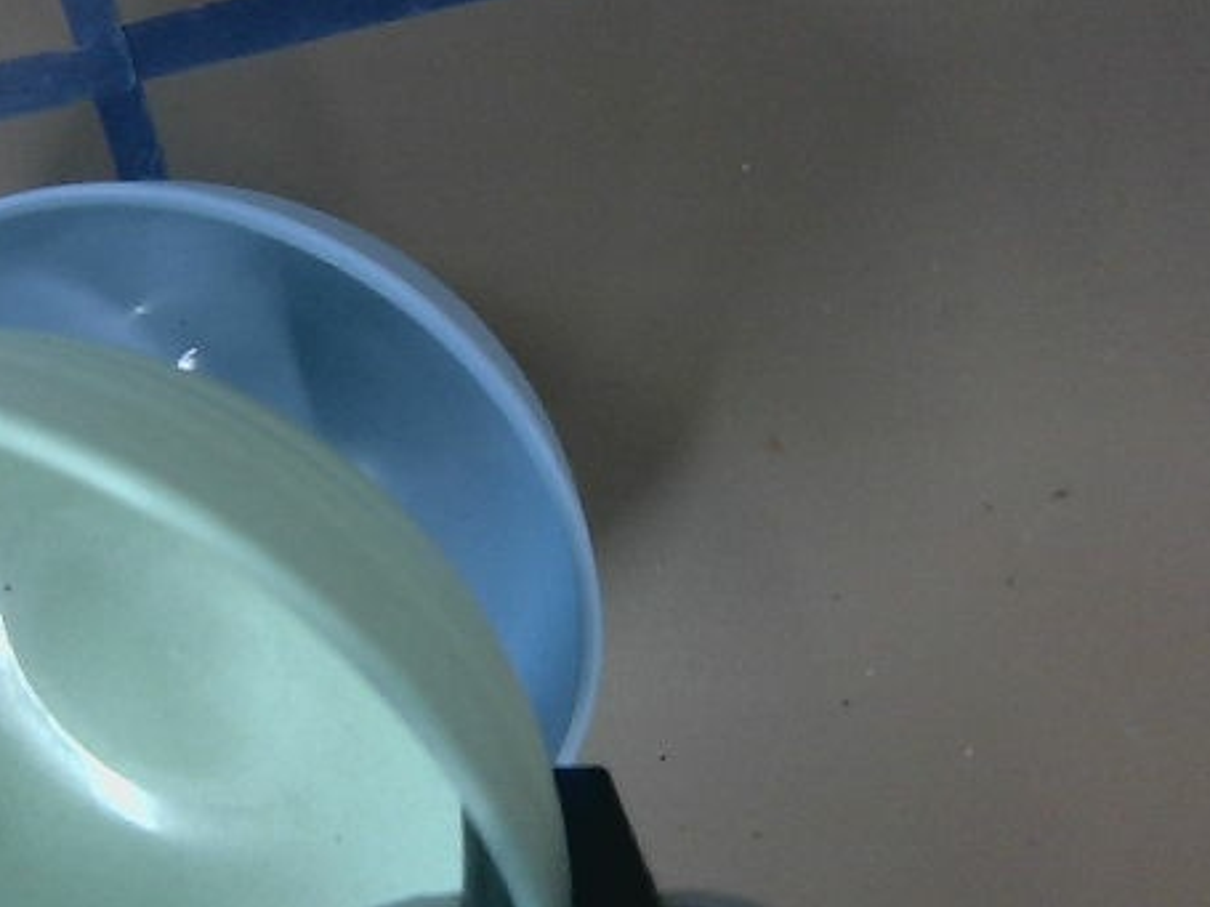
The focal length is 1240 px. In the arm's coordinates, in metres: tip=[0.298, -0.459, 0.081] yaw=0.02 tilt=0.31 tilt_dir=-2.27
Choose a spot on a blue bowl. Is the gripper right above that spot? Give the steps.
Blue bowl: pixel (251, 291)
Where the gripper would land: (602, 544)
Offset right in the picture ≈ -0.058 m
Offset up in the picture ≈ 0.056 m
Picture right, in the arm's axes = (cos(yaw), sin(yaw)) = (cos(0.02), sin(0.02)) = (1.000, 0.020)
Picture up, in the arm's axes = (-sin(yaw), cos(yaw)) = (-0.020, 1.000)
Move = offset right × picture right + offset up × picture up = -0.058 × (1.000, 0.020) + 0.056 × (-0.020, 1.000) = (-0.059, 0.055) m
Goal = tip + move = (0.298, -0.459) + (-0.059, 0.055) = (0.239, -0.404) m
Distance to move = √((-0.059)² + 0.055²) = 0.081 m
Lined up (within 0.02 m)? 0.081 ≥ 0.02, so no
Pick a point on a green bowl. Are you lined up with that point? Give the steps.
Green bowl: pixel (33, 684)
Where the gripper would land: (602, 544)
Offset right in the picture ≈ -0.081 m
Offset up in the picture ≈ 0.005 m (measured in the arm's xy plane; from this camera angle, the point appears below the landing spot)
Picture right, in the arm's axes = (cos(yaw), sin(yaw)) = (cos(0.02), sin(0.02)) = (1.000, 0.020)
Picture up, in the arm's axes = (-sin(yaw), cos(yaw)) = (-0.020, 1.000)
Move = offset right × picture right + offset up × picture up = -0.081 × (1.000, 0.020) + 0.005 × (-0.020, 1.000) = (-0.081, 0.003) m
Goal = tip + move = (0.298, -0.459) + (-0.081, 0.003) = (0.217, -0.456) m
Distance to move = √((-0.081)² + 0.003²) = 0.081 m
Lined up (within 0.02 m)? 0.081 ≥ 0.02, so no
